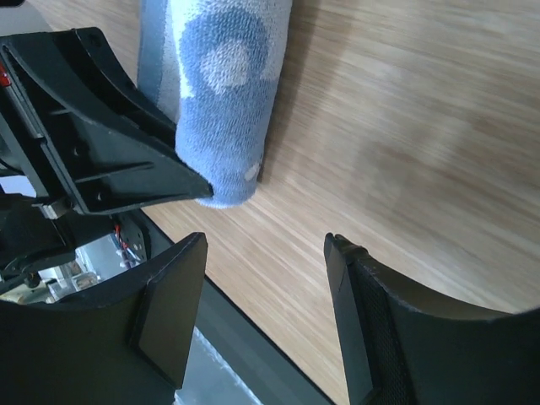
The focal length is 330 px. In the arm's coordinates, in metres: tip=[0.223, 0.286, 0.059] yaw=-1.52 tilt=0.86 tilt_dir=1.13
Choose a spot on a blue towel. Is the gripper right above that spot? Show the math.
Blue towel: pixel (211, 56)
Where the gripper would land: (329, 205)
Gap right in the image ≈ -0.028 m
Gap up in the image ≈ 0.076 m
Image right, in the arm's axes = (cos(yaw), sin(yaw)) = (cos(-1.52), sin(-1.52)) = (0.051, -0.999)
Image up, in the arm's axes = (-sin(yaw), cos(yaw)) = (0.999, 0.051)
Move = gap right × image right + gap up × image up = -0.028 × (0.051, -0.999) + 0.076 × (0.999, 0.051) = (0.074, 0.032) m
Target = tip + move = (0.223, 0.286) + (0.074, 0.032) = (0.297, 0.318) m
Length of the move = √(0.074² + 0.032²) = 0.081 m
Lined up (within 0.02 m)? 0.081 ≥ 0.02, so no
